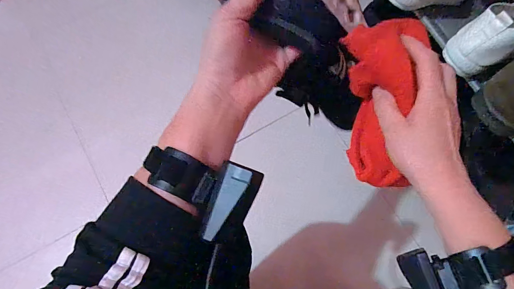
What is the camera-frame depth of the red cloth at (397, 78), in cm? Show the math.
Edges: (385, 20), (392, 187)
Real size across the view ≈ 17.5 cm
Size in pixels = sqrt((392 - 385)^2 + (187 - 20)^2) = 167 px
Focal length ≈ 310 px
Depth = focal length * real size / size in pixels = 310 * 17.5 / 167 = 32.5 cm
